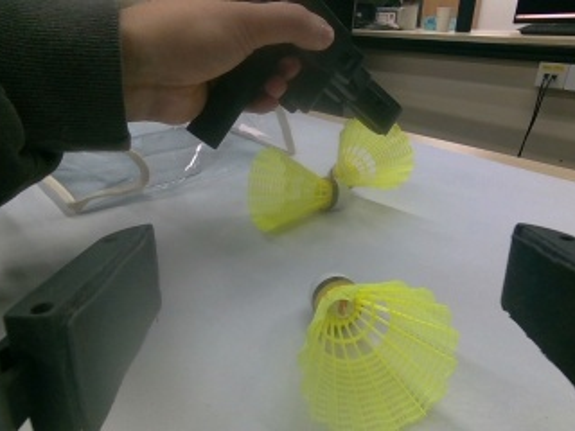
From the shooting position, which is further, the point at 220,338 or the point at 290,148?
the point at 290,148

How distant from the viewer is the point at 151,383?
17.9cm

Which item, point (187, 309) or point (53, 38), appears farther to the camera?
point (187, 309)

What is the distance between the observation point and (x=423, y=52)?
1.58 meters

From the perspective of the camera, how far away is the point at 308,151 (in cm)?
46.5

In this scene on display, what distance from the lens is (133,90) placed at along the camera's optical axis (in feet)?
0.70

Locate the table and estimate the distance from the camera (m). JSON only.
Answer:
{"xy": [212, 315], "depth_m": 0.218}

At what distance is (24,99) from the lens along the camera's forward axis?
184 mm

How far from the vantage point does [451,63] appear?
151.3 centimetres

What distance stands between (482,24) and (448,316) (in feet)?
6.41

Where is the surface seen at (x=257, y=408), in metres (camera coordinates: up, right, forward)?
(-0.082, -0.012, 0.165)

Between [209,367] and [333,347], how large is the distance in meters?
0.06

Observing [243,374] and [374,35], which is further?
[374,35]

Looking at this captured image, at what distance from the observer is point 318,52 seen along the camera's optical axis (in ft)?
0.78

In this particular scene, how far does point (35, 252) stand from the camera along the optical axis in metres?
0.28

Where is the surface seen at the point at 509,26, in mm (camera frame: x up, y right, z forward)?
(802, 939, 1618)

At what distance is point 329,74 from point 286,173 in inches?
2.95

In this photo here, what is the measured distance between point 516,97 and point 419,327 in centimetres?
151.1
